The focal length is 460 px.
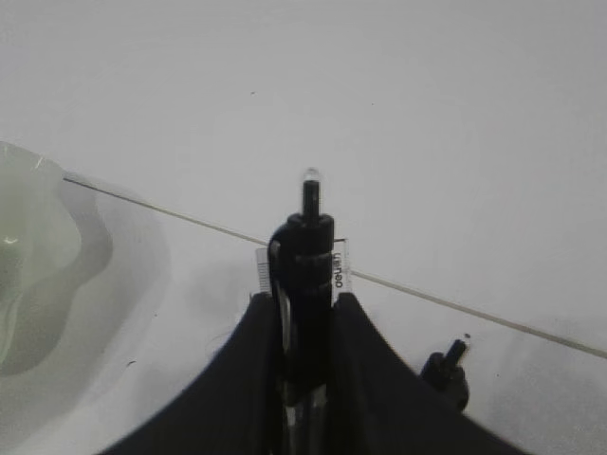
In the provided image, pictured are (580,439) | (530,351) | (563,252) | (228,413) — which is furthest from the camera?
(563,252)

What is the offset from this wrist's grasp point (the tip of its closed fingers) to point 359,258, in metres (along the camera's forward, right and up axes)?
(0.201, 0.039, -0.009)

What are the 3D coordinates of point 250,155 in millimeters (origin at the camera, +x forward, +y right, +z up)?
(397, -47, 46)

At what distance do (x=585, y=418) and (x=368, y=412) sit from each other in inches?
9.50

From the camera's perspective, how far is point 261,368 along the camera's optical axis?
82 mm

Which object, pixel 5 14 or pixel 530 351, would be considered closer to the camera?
pixel 530 351

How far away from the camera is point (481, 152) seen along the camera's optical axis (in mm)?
400

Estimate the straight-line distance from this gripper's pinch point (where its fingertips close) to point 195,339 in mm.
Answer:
178

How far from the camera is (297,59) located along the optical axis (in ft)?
1.664

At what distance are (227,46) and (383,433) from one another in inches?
20.41

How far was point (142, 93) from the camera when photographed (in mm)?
462

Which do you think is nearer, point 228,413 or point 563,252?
point 228,413

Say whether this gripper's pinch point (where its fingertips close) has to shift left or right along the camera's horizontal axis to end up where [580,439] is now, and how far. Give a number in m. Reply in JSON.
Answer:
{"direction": "right", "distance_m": 0.143}

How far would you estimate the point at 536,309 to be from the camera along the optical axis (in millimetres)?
294

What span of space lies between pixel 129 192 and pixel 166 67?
0.188 metres

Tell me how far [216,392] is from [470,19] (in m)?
0.597

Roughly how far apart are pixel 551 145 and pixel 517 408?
0.244 metres

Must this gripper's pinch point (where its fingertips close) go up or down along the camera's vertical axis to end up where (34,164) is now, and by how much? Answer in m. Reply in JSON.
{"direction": "up", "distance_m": 0.055}

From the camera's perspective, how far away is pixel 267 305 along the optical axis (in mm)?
107

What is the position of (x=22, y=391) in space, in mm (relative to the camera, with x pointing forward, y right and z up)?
(257, -156, -100)

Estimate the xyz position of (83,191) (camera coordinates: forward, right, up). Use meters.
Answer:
(0.367, -0.174, 0.014)

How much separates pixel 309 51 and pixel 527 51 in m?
0.238

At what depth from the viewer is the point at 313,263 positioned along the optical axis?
10.8 centimetres

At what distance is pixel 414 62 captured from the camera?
1.644 feet

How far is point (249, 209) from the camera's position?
355 mm

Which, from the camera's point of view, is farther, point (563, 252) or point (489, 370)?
point (563, 252)

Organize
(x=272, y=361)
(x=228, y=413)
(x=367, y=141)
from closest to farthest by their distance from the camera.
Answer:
(x=228, y=413)
(x=272, y=361)
(x=367, y=141)
